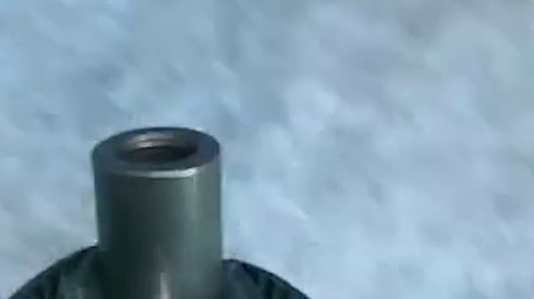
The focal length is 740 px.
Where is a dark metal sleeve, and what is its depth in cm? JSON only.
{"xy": [157, 177], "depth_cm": 10.4}
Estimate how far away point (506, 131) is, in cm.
13.6
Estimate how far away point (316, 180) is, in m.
0.137
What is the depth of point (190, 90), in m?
0.131
